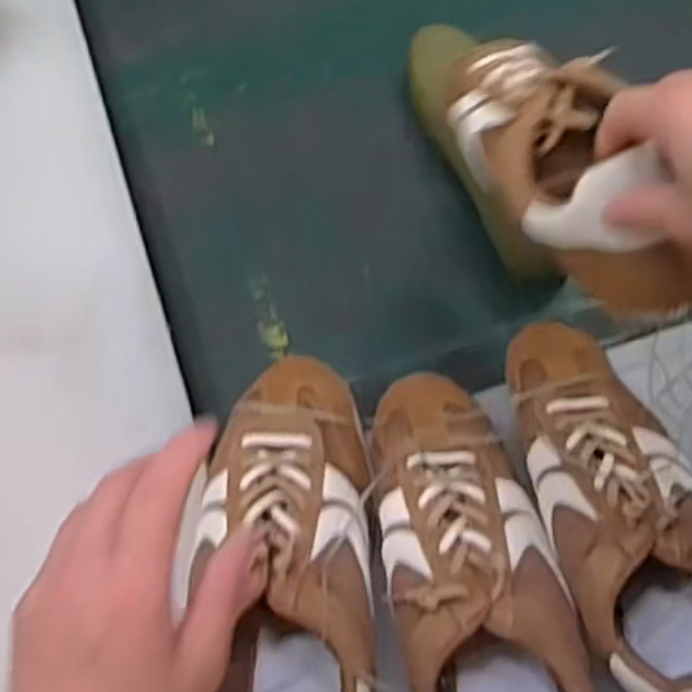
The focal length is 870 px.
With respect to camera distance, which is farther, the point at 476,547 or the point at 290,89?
the point at 290,89

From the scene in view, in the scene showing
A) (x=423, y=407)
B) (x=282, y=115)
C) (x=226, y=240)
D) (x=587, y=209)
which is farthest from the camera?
(x=282, y=115)

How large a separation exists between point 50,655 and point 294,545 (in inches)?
8.73

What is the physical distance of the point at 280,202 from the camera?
0.766 metres

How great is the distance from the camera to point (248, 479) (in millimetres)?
538

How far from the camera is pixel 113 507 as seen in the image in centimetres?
30.9

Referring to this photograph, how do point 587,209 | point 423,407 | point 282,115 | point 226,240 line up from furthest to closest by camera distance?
point 282,115, point 226,240, point 423,407, point 587,209

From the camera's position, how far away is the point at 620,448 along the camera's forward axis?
53.8cm

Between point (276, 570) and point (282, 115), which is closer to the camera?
point (276, 570)

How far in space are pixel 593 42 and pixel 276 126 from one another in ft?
1.092

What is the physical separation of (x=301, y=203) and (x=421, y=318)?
0.527ft

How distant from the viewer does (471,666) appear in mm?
532

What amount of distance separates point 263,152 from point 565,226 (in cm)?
43.5

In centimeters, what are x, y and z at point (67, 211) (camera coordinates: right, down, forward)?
(-23.3, -11.3, 72.3)

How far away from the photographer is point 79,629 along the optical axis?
29.1 centimetres

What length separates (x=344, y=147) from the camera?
0.795m

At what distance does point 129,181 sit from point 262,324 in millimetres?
184

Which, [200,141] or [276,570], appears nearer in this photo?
[276,570]

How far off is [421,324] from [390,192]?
138 millimetres

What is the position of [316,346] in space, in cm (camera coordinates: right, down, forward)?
(-2.4, -0.1, 69.3)

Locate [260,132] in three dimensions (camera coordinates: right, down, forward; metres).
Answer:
(-0.080, -0.202, 0.811)

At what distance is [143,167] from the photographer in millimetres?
779

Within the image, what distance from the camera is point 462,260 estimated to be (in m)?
0.711
